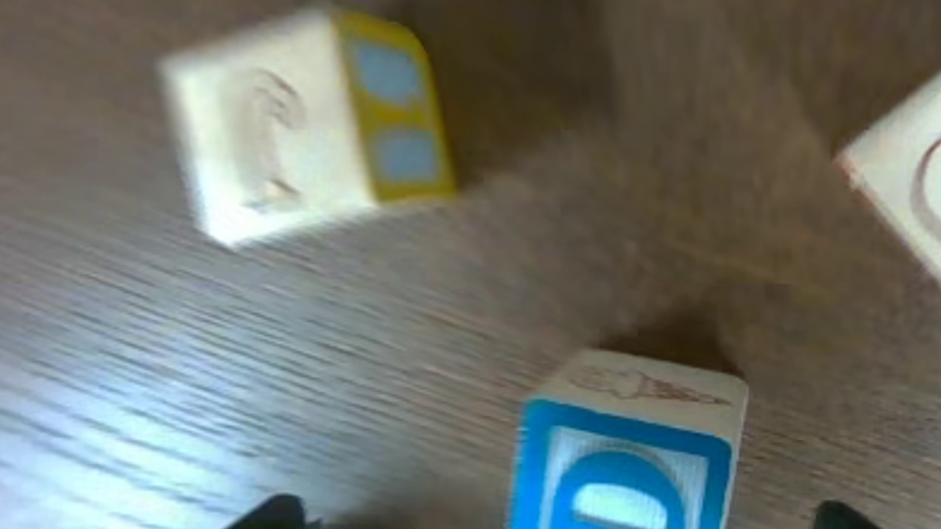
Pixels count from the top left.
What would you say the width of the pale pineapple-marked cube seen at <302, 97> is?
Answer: approximately 42 mm
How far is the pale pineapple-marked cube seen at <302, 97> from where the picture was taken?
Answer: approximately 117 mm
